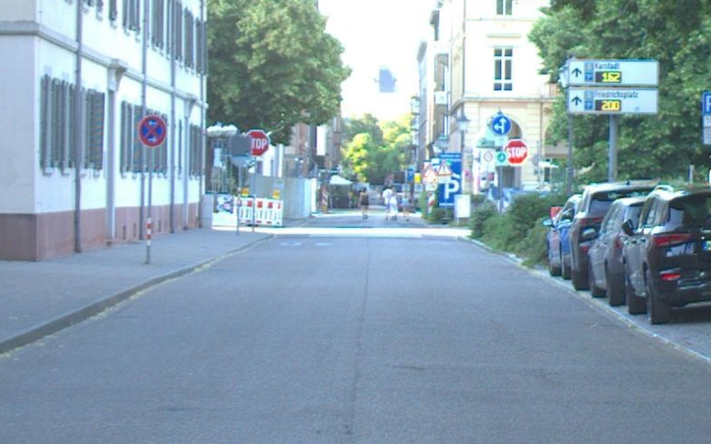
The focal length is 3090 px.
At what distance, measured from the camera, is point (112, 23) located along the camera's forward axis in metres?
62.3

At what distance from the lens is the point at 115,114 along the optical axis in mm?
62971

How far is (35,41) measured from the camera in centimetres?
5366

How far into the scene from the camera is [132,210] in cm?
6670

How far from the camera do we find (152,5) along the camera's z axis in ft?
232

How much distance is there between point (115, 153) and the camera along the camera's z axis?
6294cm
